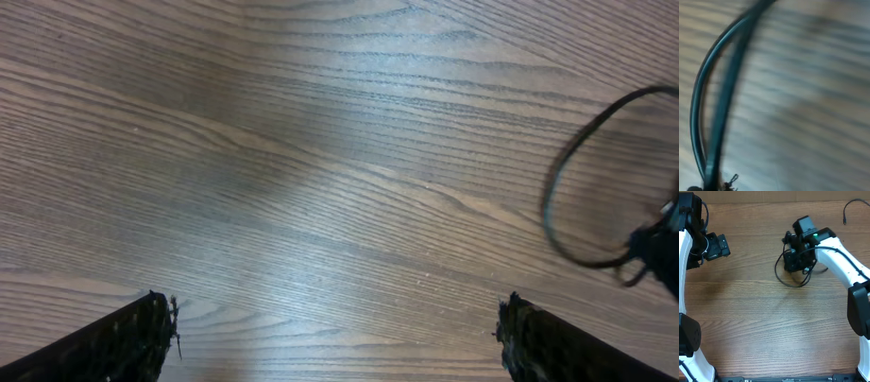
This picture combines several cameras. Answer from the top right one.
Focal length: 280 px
If I'm looking through this camera, how far away is pixel 808,75?
14.2 centimetres
In this image, is pixel 729,175 over 32 centimetres away from the camera? True or false?
false
How long would a straight line from pixel 762,140 to pixel 739,3 be?
7.3 centimetres
Need depth of pixel 700,2 from the camera.
14.6 centimetres
